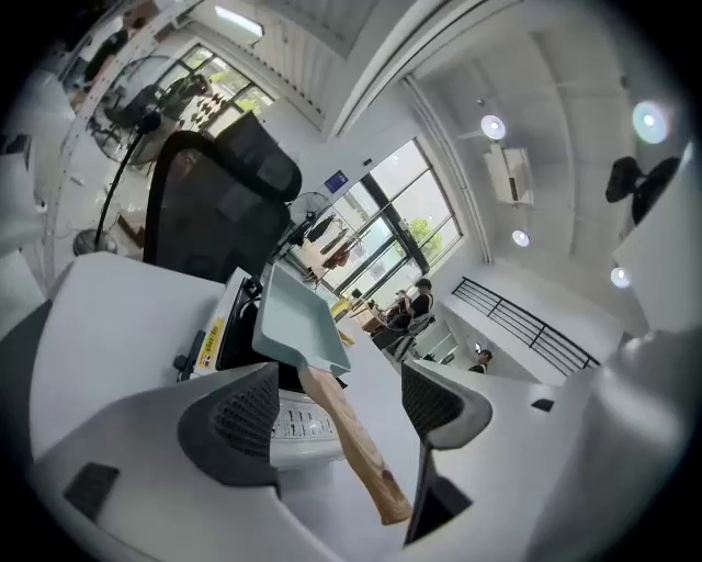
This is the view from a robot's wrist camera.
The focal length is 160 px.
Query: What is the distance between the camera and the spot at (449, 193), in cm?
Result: 415.8cm
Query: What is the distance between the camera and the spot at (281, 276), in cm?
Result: 31.6cm
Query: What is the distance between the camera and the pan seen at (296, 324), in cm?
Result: 30.3cm
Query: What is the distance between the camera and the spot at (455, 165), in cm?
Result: 328.8cm
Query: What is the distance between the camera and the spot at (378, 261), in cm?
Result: 469.2cm
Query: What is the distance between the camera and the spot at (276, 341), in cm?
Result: 17.4cm
